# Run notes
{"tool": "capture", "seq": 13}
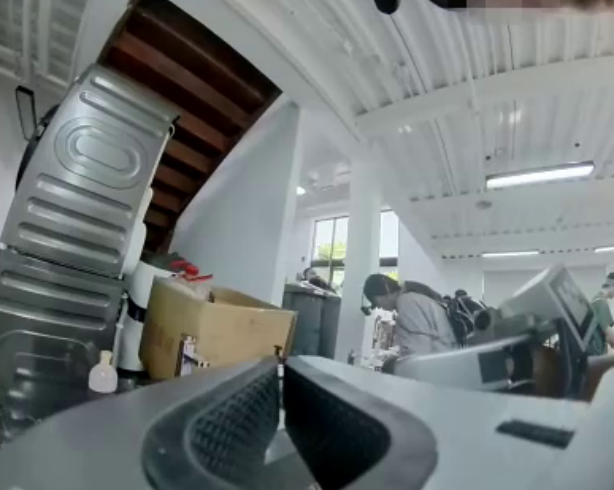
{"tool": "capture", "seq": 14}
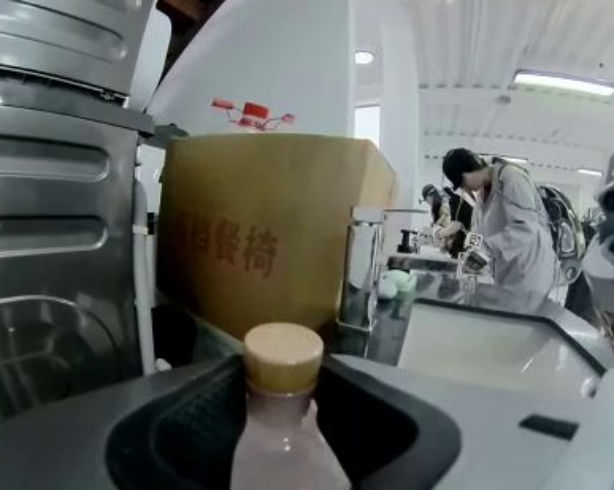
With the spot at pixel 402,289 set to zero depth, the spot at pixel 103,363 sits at -27.9 cm.
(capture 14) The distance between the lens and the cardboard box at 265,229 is 43.7 cm.
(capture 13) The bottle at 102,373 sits 44.9 cm from the camera.
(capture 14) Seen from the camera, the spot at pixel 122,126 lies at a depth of 26.3 cm.
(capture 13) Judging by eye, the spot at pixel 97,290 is 69.6 cm from the camera.
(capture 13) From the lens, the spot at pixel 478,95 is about 142.8 cm away.
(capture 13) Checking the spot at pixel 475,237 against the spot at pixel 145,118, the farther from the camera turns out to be the spot at pixel 475,237.
